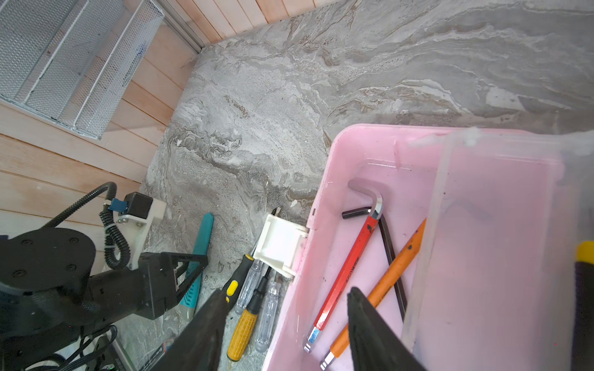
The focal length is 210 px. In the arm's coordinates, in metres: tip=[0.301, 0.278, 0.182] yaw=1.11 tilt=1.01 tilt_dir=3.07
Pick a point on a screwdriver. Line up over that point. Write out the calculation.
Screwdriver: at (242, 334)
Where the gripper would land: (360, 290)
Gap right in the image ~ -0.145 m
Gap up in the image ~ -0.047 m
Image right, in the arm's axes = (cos(yaw), sin(yaw)) = (cos(1.11), sin(1.11)) = (0.445, 0.896)
Image up, in the arm's axes = (-sin(yaw), cos(yaw)) = (-0.896, 0.445)
Move = gap right * image right + gap up * image up = -0.145 * (0.445, 0.896) + (-0.047) * (-0.896, 0.445) = (-0.022, -0.151) m
Goal = tip + move = (0.301, 0.278) + (-0.022, -0.151) = (0.279, 0.127) m
Distance to move = sqrt((-0.022)**2 + (-0.151)**2) = 0.153 m
Already lined up (within 0.02 m)? 0.153 >= 0.02, so no
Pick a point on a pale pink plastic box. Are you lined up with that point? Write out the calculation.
Pale pink plastic box: at (502, 205)
Where the gripper would land: (360, 290)
Gap right in the image ~ 0.134 m
Gap up in the image ~ 0.065 m
Image right, in the arm's axes = (cos(yaw), sin(yaw)) = (cos(1.11), sin(1.11)) = (0.445, 0.896)
Image up, in the arm's axes = (-sin(yaw), cos(yaw)) = (-0.896, 0.445)
Move = gap right * image right + gap up * image up = 0.134 * (0.445, 0.896) + 0.065 * (-0.896, 0.445) = (0.001, 0.149) m
Goal = tip + move = (0.301, 0.278) + (0.001, 0.149) = (0.302, 0.427) m
Distance to move = sqrt(0.001**2 + 0.149**2) = 0.149 m
Lined up (within 0.02 m)? 0.149 >= 0.02, so no
